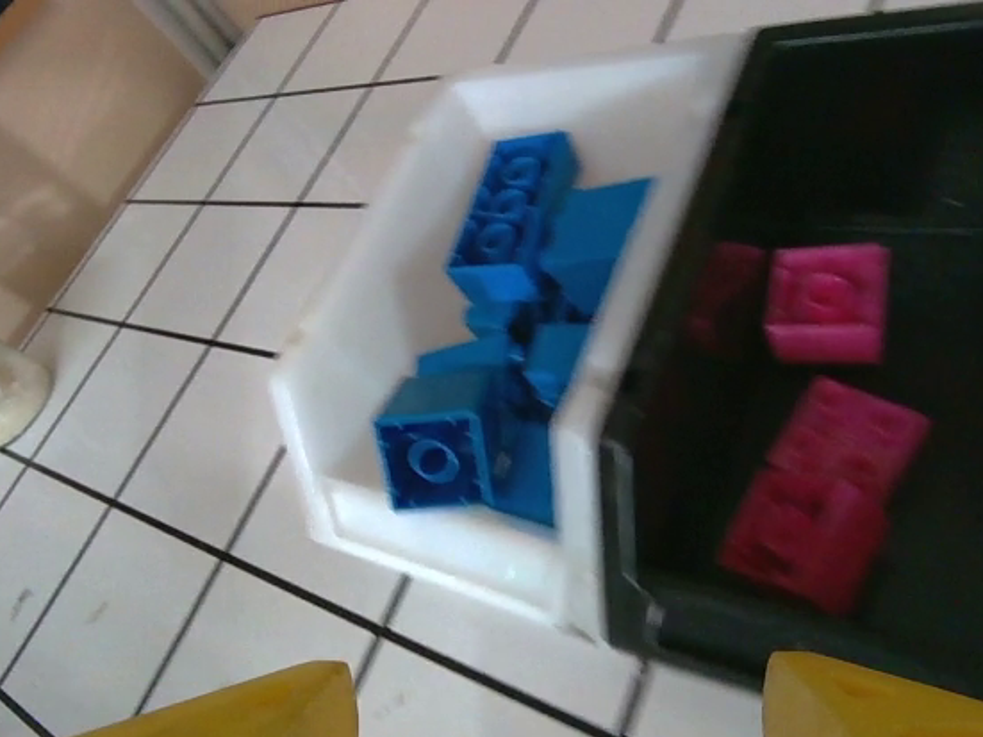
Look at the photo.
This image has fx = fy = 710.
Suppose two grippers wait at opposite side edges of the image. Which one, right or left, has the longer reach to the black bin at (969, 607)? left
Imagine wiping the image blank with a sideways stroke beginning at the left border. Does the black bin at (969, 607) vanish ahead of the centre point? no
